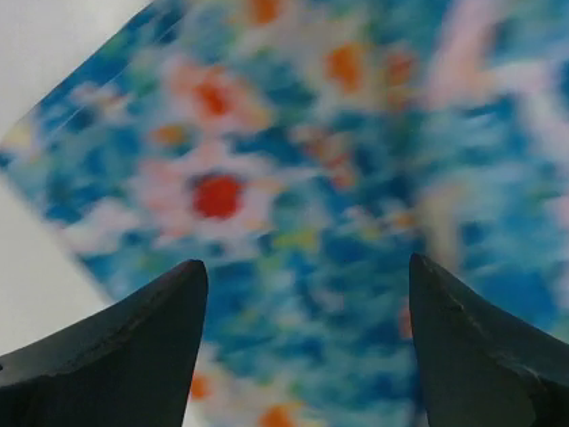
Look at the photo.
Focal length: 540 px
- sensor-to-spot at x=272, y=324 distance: 0.228 metres.
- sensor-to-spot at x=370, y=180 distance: 0.209 metres.
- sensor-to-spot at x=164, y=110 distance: 0.211 metres.
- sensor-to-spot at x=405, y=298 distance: 0.219 metres.
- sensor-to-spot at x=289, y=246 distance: 0.219 metres.
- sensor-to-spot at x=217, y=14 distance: 0.199 metres.
